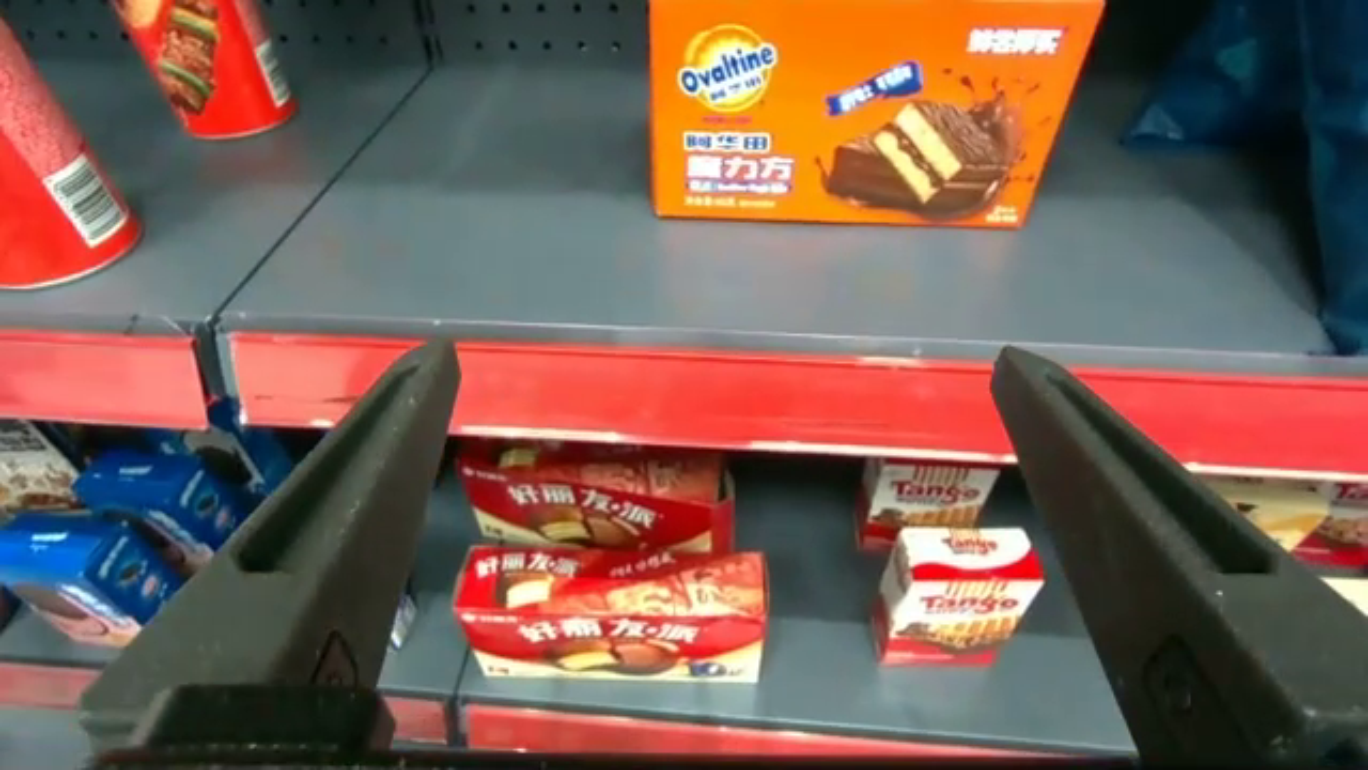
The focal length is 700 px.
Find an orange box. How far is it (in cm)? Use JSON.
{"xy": [866, 110], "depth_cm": 30.1}
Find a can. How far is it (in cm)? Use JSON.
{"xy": [201, 39], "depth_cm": 40.6}
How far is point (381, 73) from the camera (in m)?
0.513
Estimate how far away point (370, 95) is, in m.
0.484
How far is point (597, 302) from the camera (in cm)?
30.4
